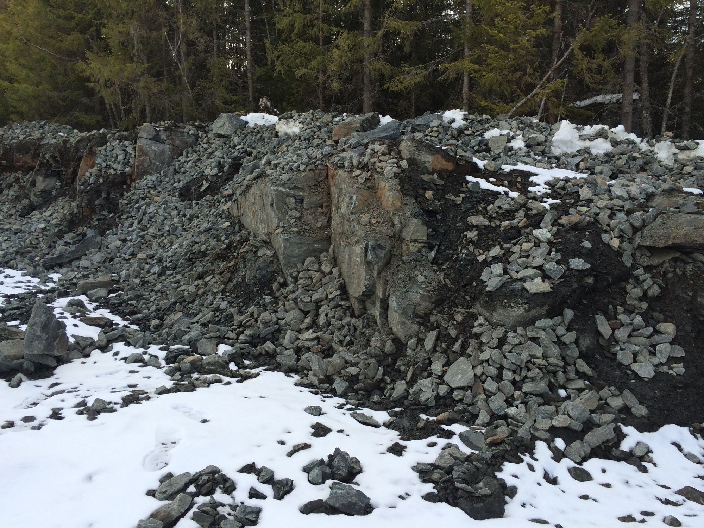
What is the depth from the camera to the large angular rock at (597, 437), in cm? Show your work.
Opposite edges: (582, 442), (614, 425)
Actual size across the view ≈ 41.8 cm
Size in pixels = √((614 - 582)² + (442 - 425)²) = 36 px
Focal length ≈ 410 px
Depth = focal length × actual size / size in pixels = 410 × 41.8 / 36 = 476.1 cm
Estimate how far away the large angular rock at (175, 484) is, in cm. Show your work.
Opposite edges: (154, 496), (191, 475)
Actual size across the view ≈ 39.9 cm
Size in pixels = √((191 - 154)² + (496 - 475)²) = 43 px
Depth = focal length × actual size / size in pixels = 410 × 39.9 / 43 = 380.4 cm
